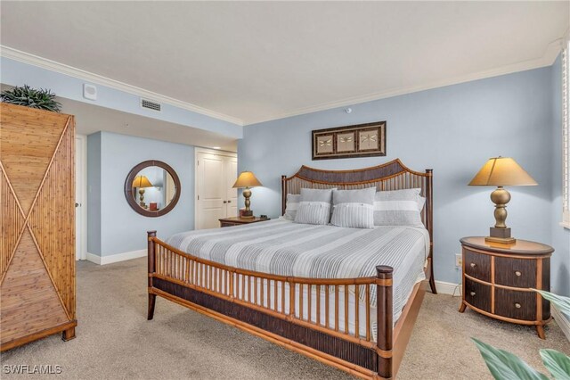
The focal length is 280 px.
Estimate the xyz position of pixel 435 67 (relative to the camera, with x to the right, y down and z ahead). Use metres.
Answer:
(1.56, -1.27, 2.89)

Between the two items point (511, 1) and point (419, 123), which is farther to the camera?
point (419, 123)

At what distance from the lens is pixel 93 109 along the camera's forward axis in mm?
3242

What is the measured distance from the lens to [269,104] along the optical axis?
409 centimetres

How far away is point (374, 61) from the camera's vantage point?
277cm

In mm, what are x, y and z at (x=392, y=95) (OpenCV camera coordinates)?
(1373, -1214, 3582)

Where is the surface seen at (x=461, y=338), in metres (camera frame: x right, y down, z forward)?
(1.38, 1.16, 2.19)

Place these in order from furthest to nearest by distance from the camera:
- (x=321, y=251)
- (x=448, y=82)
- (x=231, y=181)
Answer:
(x=231, y=181) > (x=448, y=82) > (x=321, y=251)

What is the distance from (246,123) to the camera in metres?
5.06

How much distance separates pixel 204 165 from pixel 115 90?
2.84m

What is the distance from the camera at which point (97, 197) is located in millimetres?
4473

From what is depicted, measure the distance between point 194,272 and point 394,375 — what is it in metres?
1.51

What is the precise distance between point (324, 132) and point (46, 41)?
3.17 m

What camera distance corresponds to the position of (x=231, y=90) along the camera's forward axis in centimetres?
353

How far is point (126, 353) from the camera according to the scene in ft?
6.55

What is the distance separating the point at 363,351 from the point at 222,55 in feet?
8.58

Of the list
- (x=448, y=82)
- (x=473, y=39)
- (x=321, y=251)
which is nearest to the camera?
(x=321, y=251)

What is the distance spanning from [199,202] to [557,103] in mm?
5577

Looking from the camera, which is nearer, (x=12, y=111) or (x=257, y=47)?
(x=12, y=111)

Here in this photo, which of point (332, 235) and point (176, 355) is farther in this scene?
point (332, 235)

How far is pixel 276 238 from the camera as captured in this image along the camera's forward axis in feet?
7.45

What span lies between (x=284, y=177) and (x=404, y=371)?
309 centimetres

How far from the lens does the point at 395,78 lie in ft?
10.5
